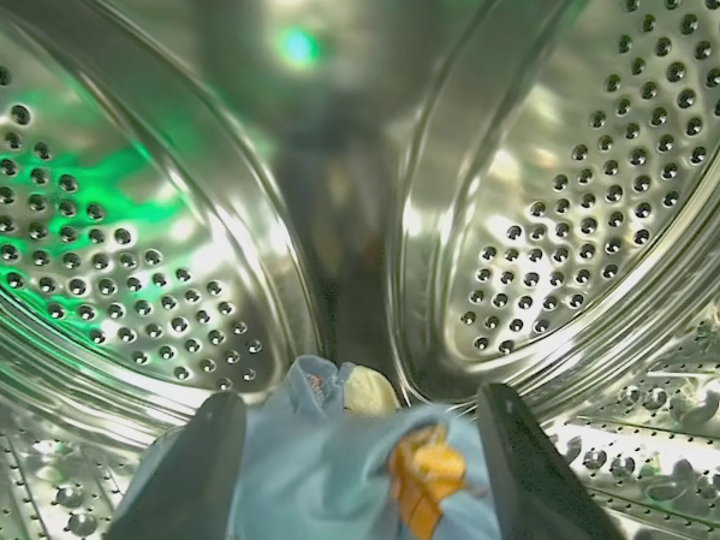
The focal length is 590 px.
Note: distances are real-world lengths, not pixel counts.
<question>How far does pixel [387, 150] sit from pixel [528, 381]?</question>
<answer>6.6 inches</answer>
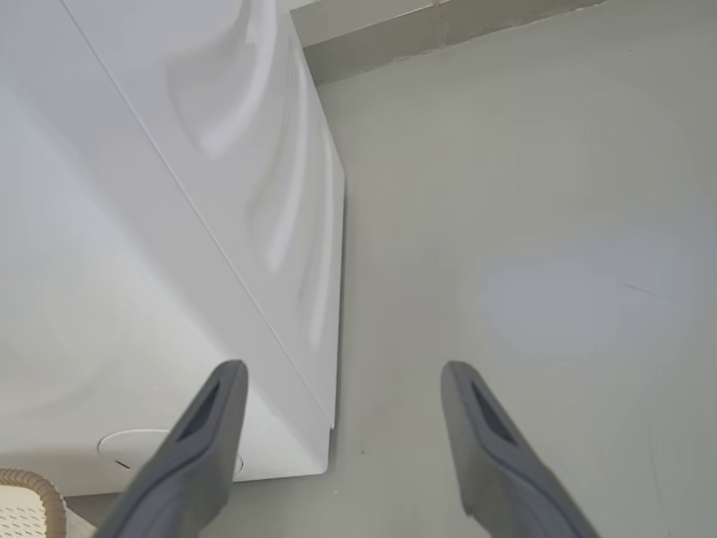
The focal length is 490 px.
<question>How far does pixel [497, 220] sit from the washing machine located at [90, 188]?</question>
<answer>16.2 inches</answer>
